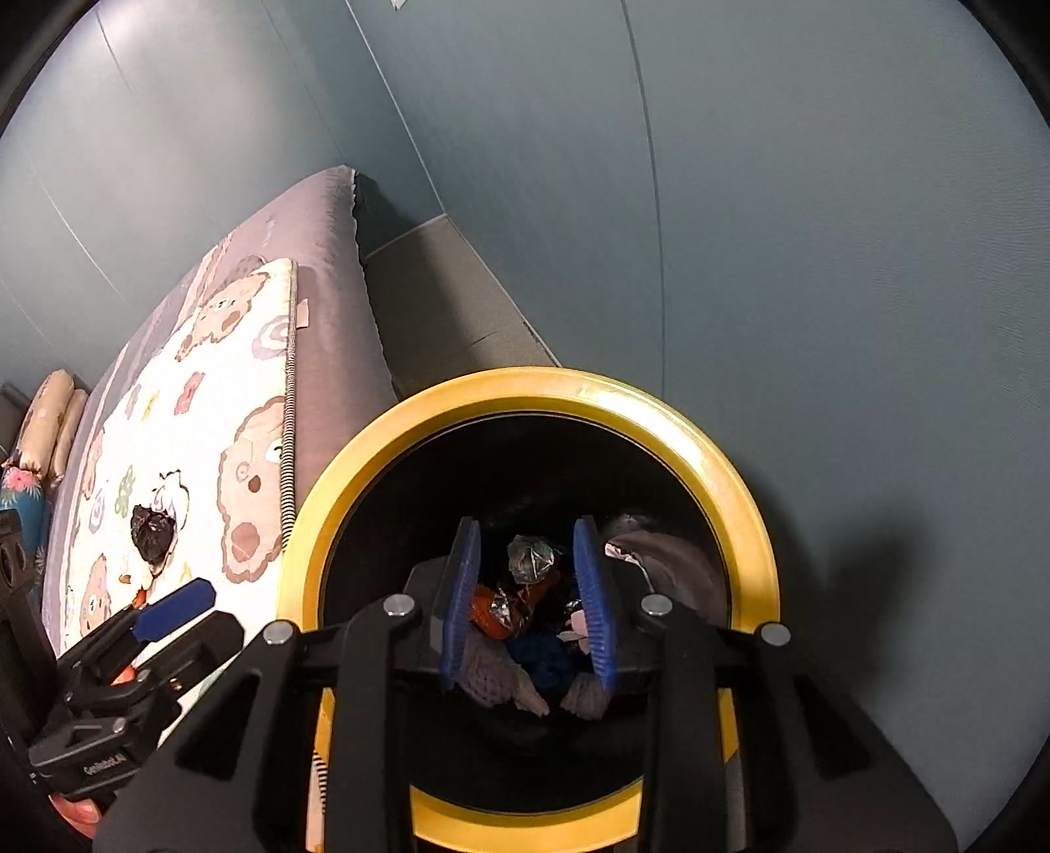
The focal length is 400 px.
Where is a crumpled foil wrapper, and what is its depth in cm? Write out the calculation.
Pixel: (530, 558)
Opposite edges: (509, 543), (547, 575)
Size in the image = sqrt((547 - 509)**2 + (575 - 543)**2) = 50 px
Actual size ~ 4.8 cm
Distance from the camera = focal length * actual size / size in the image = 400 * 4.8 / 50 = 38.4 cm
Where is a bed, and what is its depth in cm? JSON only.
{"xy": [189, 419], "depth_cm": 40.1}
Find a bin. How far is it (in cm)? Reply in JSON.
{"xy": [657, 411], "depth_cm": 20.6}
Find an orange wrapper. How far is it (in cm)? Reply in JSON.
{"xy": [488, 611], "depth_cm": 31.5}
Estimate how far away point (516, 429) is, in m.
0.256
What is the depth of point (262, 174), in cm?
107.9
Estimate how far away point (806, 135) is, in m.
0.105
